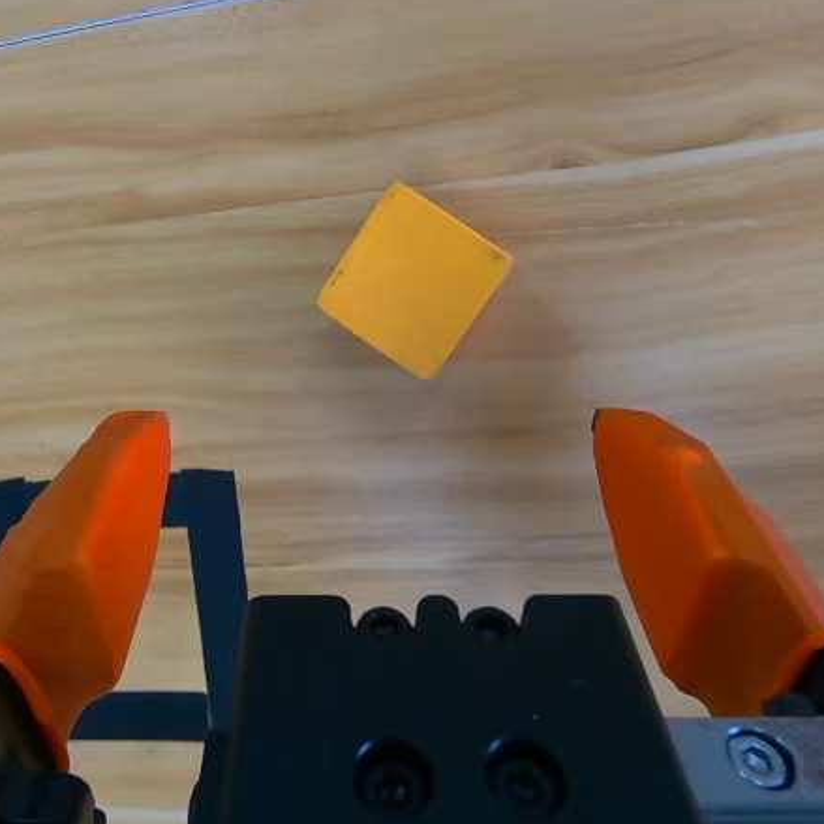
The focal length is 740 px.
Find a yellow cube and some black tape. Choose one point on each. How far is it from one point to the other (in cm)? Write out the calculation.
Yellow cube: pixel (417, 274), depth ≈ 19.8 cm
Black tape: pixel (199, 496), depth ≈ 25.9 cm
Offset across the image ≈ 9.8 cm
Depth offset = 25.9 − 19.8 = 6.1 cm
Distance = √(offset across the image² + depth offset²) = √(9.8² + 6.1²) = 11.5 cm
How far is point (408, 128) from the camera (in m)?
0.230
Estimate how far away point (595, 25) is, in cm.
21.5
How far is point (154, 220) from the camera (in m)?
0.250
